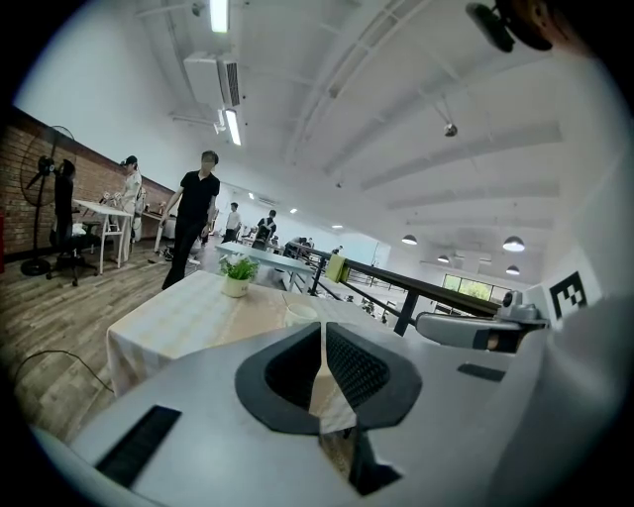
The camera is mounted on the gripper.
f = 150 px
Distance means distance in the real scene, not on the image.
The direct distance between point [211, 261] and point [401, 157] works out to 16.8 ft.
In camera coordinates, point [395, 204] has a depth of 15.6 ft.
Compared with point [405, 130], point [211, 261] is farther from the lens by 3.2 ft.
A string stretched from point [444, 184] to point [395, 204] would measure 6.0 ft.
